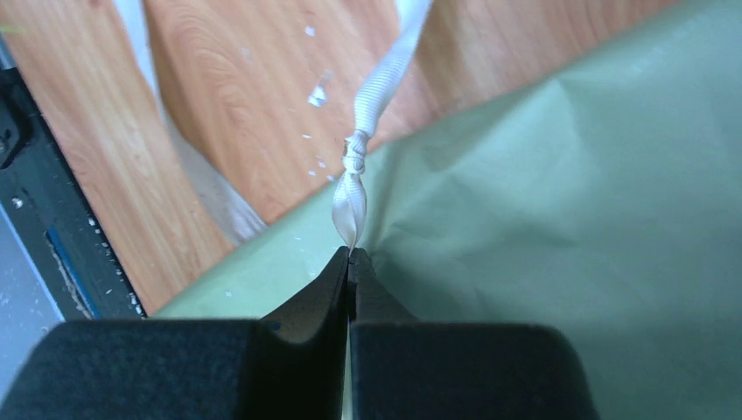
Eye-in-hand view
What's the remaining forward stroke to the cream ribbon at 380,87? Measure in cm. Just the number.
4.9
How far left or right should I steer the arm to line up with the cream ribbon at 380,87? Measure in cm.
right: 1.1
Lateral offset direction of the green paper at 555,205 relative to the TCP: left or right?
right
